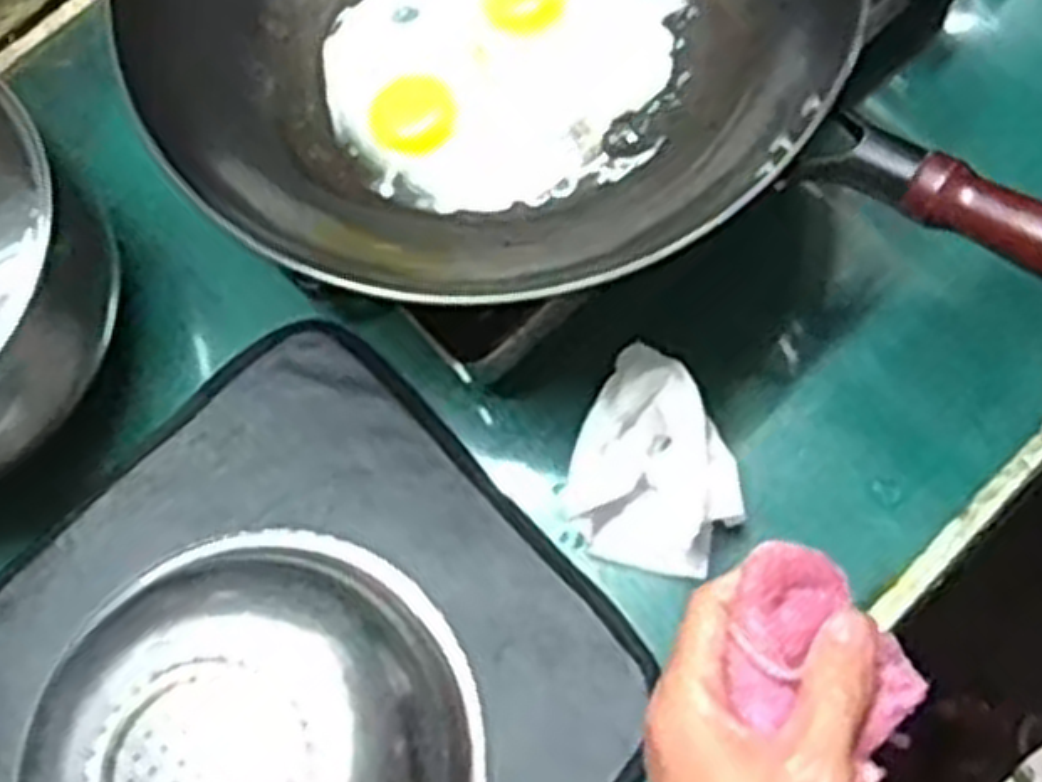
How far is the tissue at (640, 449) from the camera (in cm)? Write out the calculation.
Edges: (652, 348), (652, 574)
True span ≈ 10.9 cm
Span in pixels = 574 - 348 = 226 px
Focal length ≈ 1260 px
Depth = focal length * true span / span in pixels = 1260 * 10.9 / 226 = 60.8 cm
